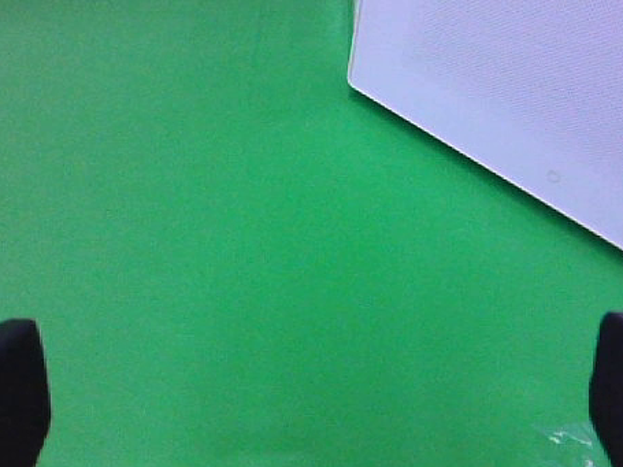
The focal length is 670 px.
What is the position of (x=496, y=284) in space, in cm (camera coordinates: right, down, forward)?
(12.0, 3.3, 44.2)

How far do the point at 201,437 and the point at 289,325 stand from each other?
0.269 feet

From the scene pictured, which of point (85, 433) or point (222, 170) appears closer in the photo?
point (85, 433)

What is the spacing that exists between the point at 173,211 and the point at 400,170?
168 mm

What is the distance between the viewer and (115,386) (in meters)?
0.39

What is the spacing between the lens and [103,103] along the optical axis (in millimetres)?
530

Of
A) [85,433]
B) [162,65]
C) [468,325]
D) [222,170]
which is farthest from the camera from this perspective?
[162,65]

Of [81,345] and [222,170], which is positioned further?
[222,170]

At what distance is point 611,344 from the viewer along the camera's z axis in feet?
0.38

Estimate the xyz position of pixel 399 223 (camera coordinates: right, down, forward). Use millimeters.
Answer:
(61, -7, 469)

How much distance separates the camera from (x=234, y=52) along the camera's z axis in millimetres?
577

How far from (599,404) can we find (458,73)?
0.32 meters

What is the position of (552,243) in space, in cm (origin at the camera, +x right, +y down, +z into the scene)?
(16.6, 0.6, 46.5)

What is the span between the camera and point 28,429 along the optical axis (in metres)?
0.12

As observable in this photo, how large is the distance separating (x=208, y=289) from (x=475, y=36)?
0.733ft

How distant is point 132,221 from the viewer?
0.46 metres

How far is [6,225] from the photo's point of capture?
452 mm

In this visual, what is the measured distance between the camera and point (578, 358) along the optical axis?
412mm

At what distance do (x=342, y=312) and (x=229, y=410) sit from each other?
0.297 feet

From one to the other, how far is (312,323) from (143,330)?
101 mm

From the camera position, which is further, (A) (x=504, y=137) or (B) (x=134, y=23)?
(B) (x=134, y=23)

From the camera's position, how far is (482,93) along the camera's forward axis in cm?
40.2

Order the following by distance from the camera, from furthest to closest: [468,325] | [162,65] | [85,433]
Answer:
[162,65] > [468,325] > [85,433]
